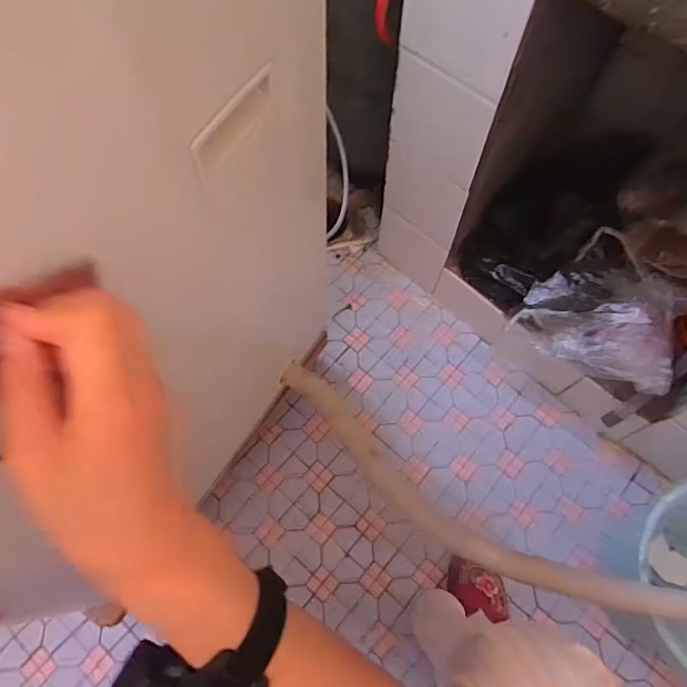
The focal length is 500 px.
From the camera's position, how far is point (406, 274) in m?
1.020

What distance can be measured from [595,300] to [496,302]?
0.150 m

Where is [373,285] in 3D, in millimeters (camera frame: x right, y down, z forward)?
(61, -115, 1009)

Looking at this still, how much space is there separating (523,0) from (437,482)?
68.8cm

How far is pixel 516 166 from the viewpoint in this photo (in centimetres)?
79.0

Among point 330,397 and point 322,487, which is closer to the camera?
point 330,397

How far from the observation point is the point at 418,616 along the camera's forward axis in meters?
0.660

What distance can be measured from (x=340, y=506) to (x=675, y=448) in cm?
54.8

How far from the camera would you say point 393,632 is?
773mm

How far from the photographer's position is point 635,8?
0.427m

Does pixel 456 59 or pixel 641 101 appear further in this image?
pixel 641 101

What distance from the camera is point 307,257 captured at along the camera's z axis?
24.65 inches

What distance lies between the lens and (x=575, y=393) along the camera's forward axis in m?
0.854

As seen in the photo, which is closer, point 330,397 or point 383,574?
point 330,397

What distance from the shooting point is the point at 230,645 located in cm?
26.6

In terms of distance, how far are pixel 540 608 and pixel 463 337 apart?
0.470m

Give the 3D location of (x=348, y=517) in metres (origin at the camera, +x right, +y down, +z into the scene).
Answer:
(0.009, 0.293, 0.843)

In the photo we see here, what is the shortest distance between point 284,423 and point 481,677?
1.962 ft

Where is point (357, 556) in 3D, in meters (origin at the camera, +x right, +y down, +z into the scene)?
(0.024, 0.349, 0.818)

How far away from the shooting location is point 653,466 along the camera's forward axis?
0.837 m

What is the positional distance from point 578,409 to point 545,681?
0.619m
